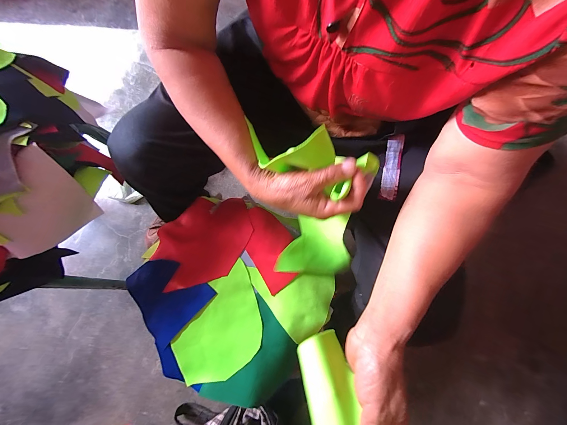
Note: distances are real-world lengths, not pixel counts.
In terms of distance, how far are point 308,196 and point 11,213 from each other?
351 millimetres

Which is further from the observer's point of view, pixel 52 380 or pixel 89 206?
pixel 52 380

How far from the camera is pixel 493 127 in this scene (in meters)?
0.209

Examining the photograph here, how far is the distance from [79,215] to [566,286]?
112.1 cm

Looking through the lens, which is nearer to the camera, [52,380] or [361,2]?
[361,2]

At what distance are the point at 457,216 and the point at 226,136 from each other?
26.6 cm

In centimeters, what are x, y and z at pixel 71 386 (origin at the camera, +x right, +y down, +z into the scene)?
(-56.1, 46.1, 64.7)

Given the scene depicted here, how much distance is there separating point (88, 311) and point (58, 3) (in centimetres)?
122.6

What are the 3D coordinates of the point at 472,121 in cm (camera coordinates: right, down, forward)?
(17.0, -8.1, 22.0)

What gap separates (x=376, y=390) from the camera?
22.2 cm

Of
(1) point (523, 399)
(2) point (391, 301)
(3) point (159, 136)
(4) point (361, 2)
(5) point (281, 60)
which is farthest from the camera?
(1) point (523, 399)

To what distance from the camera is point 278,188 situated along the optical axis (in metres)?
0.282

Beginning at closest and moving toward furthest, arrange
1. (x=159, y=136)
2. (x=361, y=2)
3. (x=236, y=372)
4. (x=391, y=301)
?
1. (x=361, y=2)
2. (x=391, y=301)
3. (x=159, y=136)
4. (x=236, y=372)

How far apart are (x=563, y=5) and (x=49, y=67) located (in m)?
0.582

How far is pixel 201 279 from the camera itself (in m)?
0.413

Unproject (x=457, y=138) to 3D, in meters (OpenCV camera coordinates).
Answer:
(0.176, -0.075, 0.247)

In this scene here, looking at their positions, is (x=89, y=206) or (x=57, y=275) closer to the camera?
(x=89, y=206)

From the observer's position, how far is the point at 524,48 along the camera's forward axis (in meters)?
0.163

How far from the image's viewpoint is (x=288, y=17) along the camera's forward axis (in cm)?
23.2

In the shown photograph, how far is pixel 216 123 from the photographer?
28.7 cm

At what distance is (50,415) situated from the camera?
63.1 centimetres

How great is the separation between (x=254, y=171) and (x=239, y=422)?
60.4 centimetres

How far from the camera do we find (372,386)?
0.736ft
